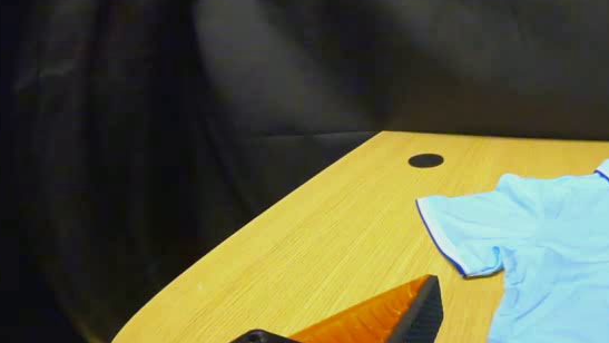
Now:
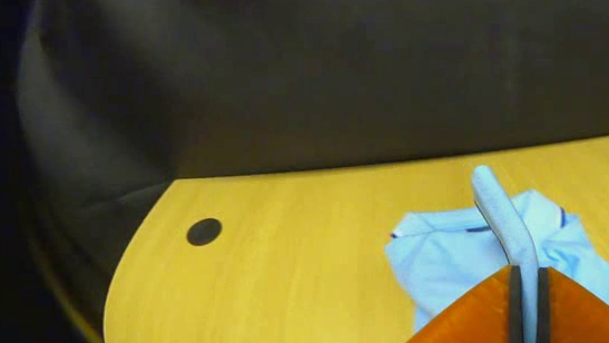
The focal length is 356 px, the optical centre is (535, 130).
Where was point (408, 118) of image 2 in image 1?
[605, 105]
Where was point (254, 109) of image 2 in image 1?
[488, 80]
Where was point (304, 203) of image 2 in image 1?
[518, 151]
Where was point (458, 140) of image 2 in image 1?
out of view
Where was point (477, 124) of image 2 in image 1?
out of view
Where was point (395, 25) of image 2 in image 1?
[608, 37]
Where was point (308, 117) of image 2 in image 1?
[531, 93]
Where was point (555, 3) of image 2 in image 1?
out of view
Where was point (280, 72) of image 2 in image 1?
[518, 57]
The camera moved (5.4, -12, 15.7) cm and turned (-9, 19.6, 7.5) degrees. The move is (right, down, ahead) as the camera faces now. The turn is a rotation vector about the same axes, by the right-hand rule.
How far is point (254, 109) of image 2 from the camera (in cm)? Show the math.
Match in image 1: (488, 80)
Lens distortion: too large to triangulate
Depth ~ 31.3 cm
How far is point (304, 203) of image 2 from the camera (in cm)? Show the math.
Match in image 1: (518, 151)
Lens distortion: too large to triangulate
Depth ~ 32.3 cm
